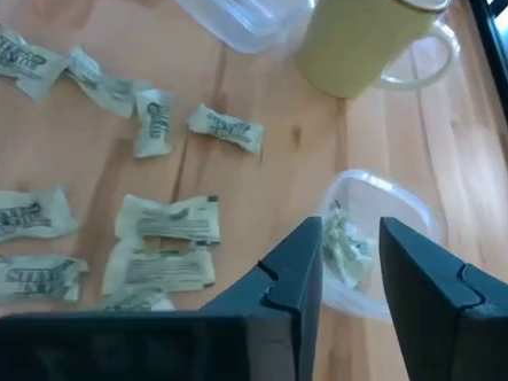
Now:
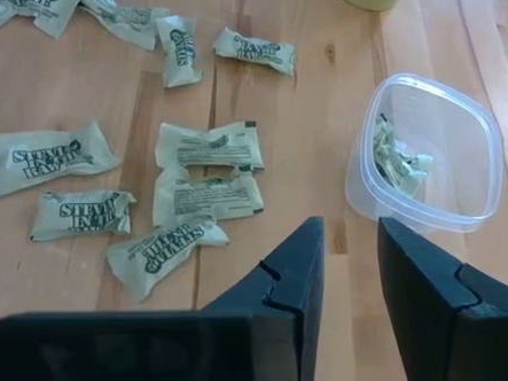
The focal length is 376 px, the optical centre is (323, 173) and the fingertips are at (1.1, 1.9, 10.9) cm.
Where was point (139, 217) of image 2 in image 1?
[89, 286]
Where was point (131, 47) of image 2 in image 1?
[108, 114]
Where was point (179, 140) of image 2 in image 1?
[140, 211]
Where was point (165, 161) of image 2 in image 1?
[124, 231]
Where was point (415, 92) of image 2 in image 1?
[367, 186]
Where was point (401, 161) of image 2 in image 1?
[350, 245]
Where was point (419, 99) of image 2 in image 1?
[370, 192]
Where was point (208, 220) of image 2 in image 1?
[157, 294]
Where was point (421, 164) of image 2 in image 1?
[369, 249]
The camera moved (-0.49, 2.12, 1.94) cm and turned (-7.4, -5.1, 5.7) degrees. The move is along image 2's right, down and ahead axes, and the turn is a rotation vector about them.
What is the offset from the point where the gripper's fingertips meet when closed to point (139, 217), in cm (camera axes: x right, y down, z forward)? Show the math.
In image 1: (89, 286)
Lens distortion: small
Corrected for the turn = (89, 286) rotated by (7.4, 5.1, -5.7) degrees = (148, 250)
Disparity in y = 250 - 217 = 33 px
Pixels from centre = 250 - 173 = 77 px
Depth = (focal length * move down - pixels from centre * move ahead) / disparity = (376 * 2.12 - 77 * 1.94) / 33 = (797.12 - 149.38) / 33 = 647.74 / 33 = 19.6 cm
Right of the camera = (x - centre x) * depth / focal length = (139 - 323) * 19.6 / 376 = -9.6 cm
Down from the camera = (y - centre y) * depth / focal length = (217 - 173) * 19.6 / 376 = 2.3 cm
Offset = (right, down, depth) - fingertips = (-9.6, 2.3, 19.6) - (1.1, 1.9, 10.9) = (-10.7, 0.4, 8.7) cm
Between the fingers? no
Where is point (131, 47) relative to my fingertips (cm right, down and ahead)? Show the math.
In image 1: (108, 114)
Lens distortion: small
Corrected for the turn = (108, 114) rotated by (7.4, 5.1, -5.7) degrees = (139, 87)
Disparity in y = 87 - 47 = 40 px
Pixels from centre = 87 - 173 = -86 px
Depth = (focal length * move down - pixels from centre * move ahead) / disparity = (376 * 2.12 - (-86) * 1.94) / 40 = (797.12 - (-166.84)) / 40 = 963.96 / 40 = 24.1 cm
Right of the camera ≈ -12.5 cm
Down from the camera ≈ -8.1 cm
Offset = (right, down, depth) - fingertips = (-12.5, -8.1, 24.1) - (1.1, 1.9, 10.9) = (-13.6, -10.0, 13.2) cm
Between the fingers? no
